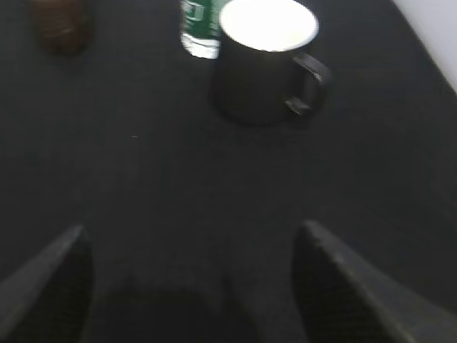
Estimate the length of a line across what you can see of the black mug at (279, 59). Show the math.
True span: about 7.0 cm
Edge pixels: (216, 59), (317, 59)
Span in the image = 317 - 216 = 101 px
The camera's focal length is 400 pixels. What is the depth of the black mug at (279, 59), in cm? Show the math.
Depth = focal length * true span / span in the image = 400 * 7.0 / 101 = 27.7 cm
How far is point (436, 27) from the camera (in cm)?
39.3
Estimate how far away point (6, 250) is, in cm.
24.7
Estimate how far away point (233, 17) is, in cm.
28.0
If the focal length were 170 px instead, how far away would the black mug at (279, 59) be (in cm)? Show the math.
Depth = focal length * true span / span in the image = 170 * 7.0 / 101 = 11.8 cm
